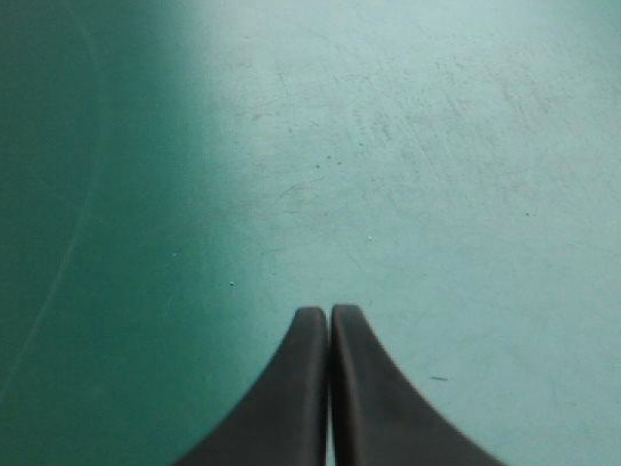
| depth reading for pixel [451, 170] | 41.7 cm |
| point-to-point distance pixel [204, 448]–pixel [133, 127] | 40.7 cm |
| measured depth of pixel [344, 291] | 34.4 cm |
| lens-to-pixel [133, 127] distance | 44.3 cm |
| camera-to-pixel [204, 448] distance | 7.1 cm |
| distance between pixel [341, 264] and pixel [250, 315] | 6.6 cm |
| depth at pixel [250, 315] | 33.1 cm |
